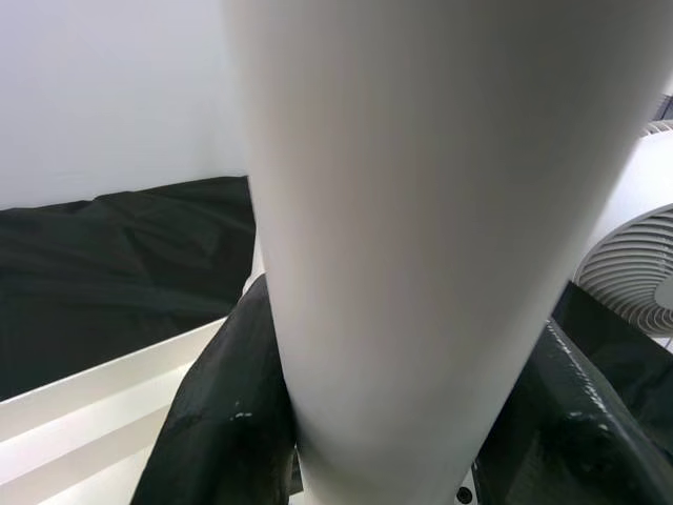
Prompt: If I'm looking through this camera, how far away is the white leg seen at x=421, y=231 in millimetres? Just the number.
Response: 51

Prompt: Along the viewing direction, how far away is the spot at pixel x=386, y=487 in millimetres? Just the number.
Response: 62

Prompt: I want to know how far the spot at pixel x=246, y=329 is from the camera. In millimetres, please. Just the number.
Response: 66

Prompt: Give the depth of the spot at pixel x=235, y=364 relative to the camera. In millimetres, please. Just the number.
Response: 60

Prompt: Find the depth of the spot at pixel x=369, y=105. In millimetres, please. Just the number.
Response: 45

Prompt: What is the depth value of the spot at pixel x=390, y=234 in millimetres? Just the number.
Response: 52

Prompt: How far does the white leg seen at x=421, y=231 sit from the spot at pixel x=246, y=329 in millimetres? Just the number.
Response: 31

Prompt: From where this photo was taken, how far away is the spot at pixel x=327, y=150 in millimetres? Just the number.
Response: 49

